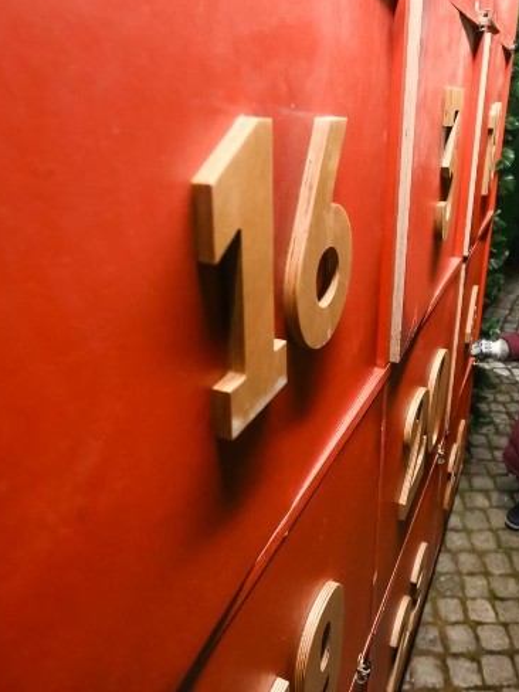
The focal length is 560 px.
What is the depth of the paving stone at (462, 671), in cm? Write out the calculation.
Endpoints: (449, 675), (481, 675)
True size ≈ 14.4 cm
Size in the image = 481 − 449 = 32 px
Depth = focal length × true size / size in the image = 560 × 14.4 / 32 = 252.0 cm
